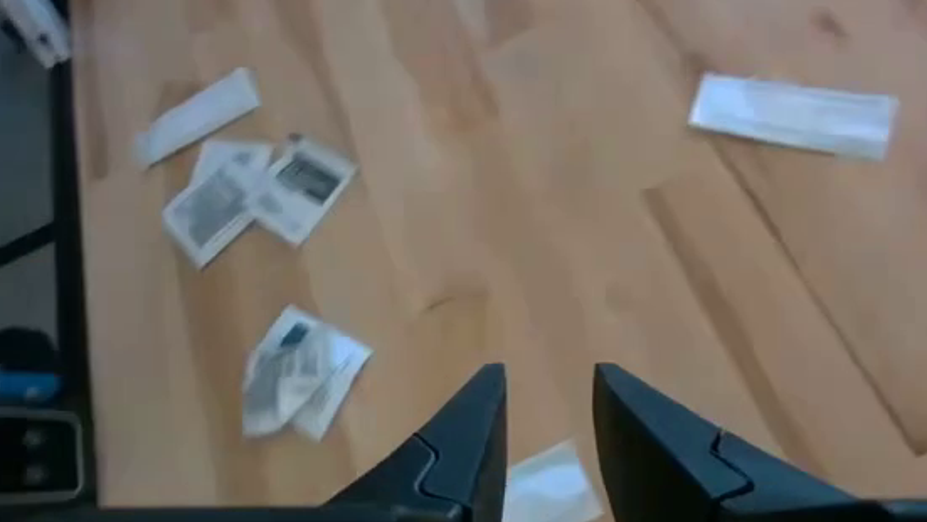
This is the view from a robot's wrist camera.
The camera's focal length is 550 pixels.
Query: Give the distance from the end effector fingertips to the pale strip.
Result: Around 14.2 cm.
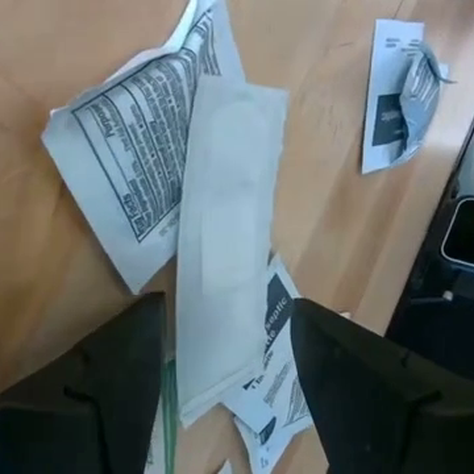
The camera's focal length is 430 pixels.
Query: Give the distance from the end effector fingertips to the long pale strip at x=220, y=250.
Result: Around 1.8 cm.
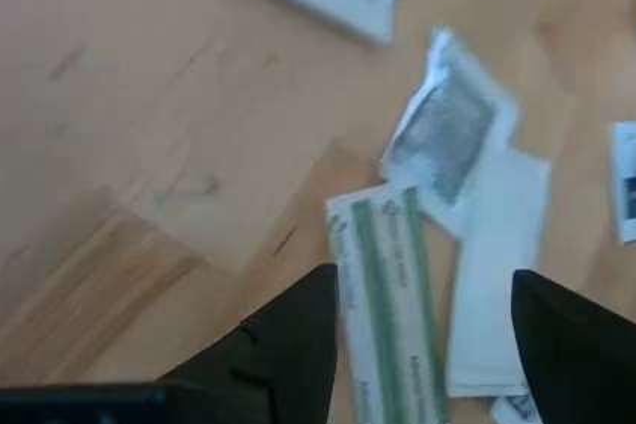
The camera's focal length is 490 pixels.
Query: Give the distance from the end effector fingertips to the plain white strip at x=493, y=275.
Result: Around 7.5 cm.
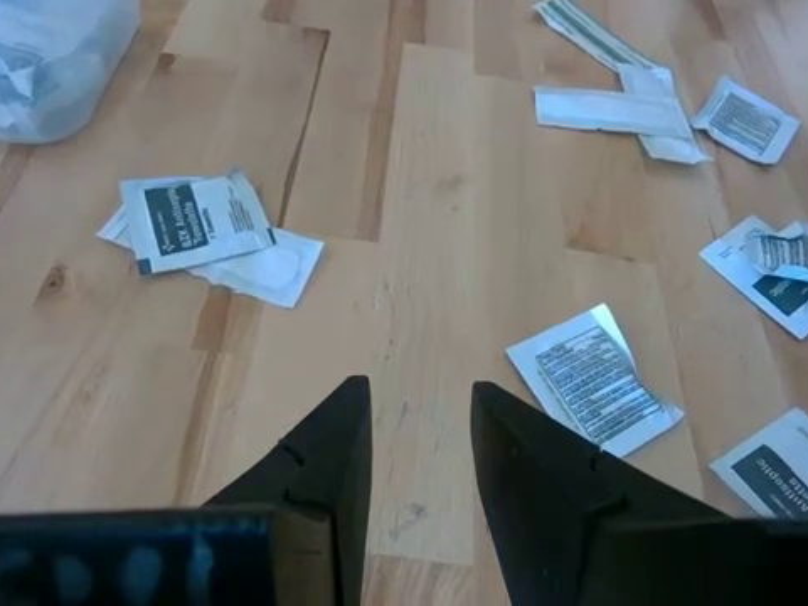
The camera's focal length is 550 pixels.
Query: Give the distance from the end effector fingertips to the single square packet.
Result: Around 13.3 cm.
